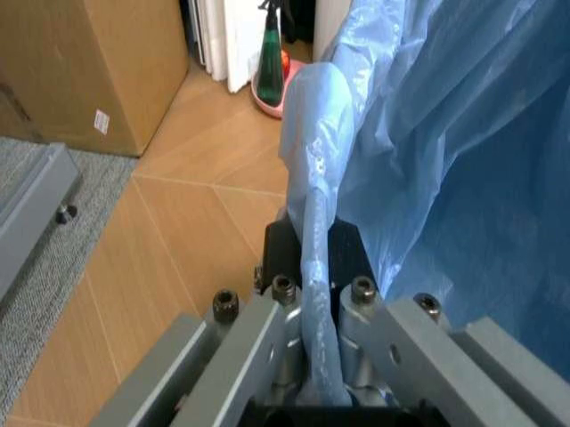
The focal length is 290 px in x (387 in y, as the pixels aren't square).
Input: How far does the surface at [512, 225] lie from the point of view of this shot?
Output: 19.4 centimeters.
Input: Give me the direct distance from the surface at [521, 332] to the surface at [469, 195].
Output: 7.6 centimeters.
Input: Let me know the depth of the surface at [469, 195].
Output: 20.7 centimeters.
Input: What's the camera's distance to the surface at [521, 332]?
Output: 19.3 centimeters.
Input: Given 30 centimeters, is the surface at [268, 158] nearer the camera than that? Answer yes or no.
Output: No.
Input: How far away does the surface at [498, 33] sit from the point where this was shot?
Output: 15.3 centimeters.
